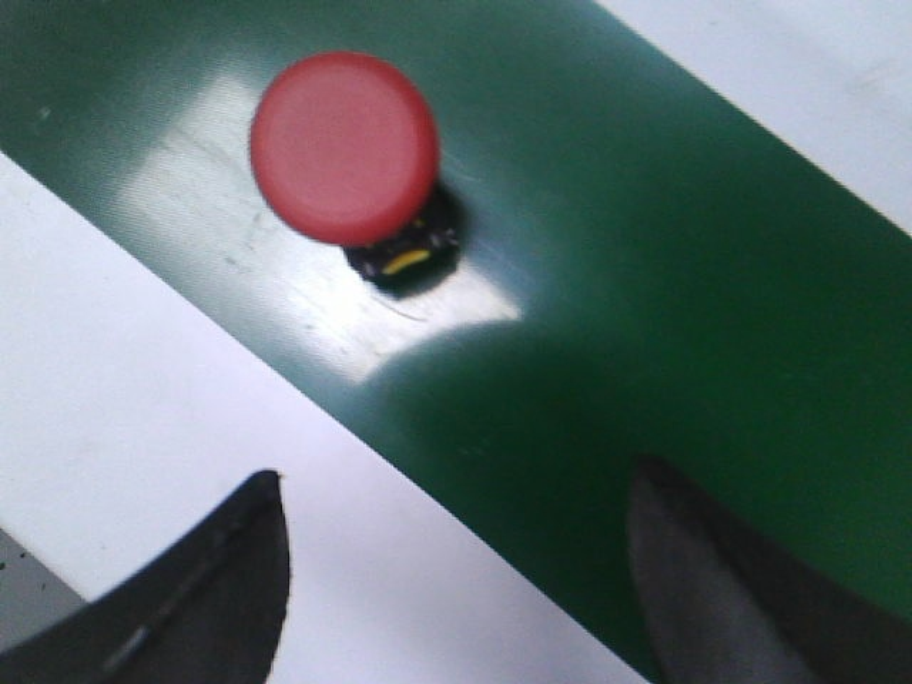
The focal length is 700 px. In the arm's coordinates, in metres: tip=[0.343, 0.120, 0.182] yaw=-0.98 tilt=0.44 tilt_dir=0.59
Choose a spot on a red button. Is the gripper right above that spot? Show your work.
Red button: pixel (344, 134)
Spot straight below the gripper: (467, 458)
Offset right in the picture ≈ -0.020 m
Offset up in the picture ≈ 0.064 m
Picture right, in the arm's axes = (cos(yaw), sin(yaw)) = (cos(-0.98), sin(-0.98)) = (0.557, -0.830)
Picture up, in the arm's axes = (-sin(yaw), cos(yaw)) = (0.830, 0.557)
Move = offset right × picture right + offset up × picture up = -0.020 × (0.557, -0.830) + 0.064 × (0.830, 0.557) = (0.042, 0.052) m
Target = tip + move = (0.343, 0.120) + (0.042, 0.052) = (0.385, 0.172) m
Length of the move = √(0.042² + 0.052²) = 0.067 m
Lined up (within 0.02 m)? 0.067 ≥ 0.02, so no
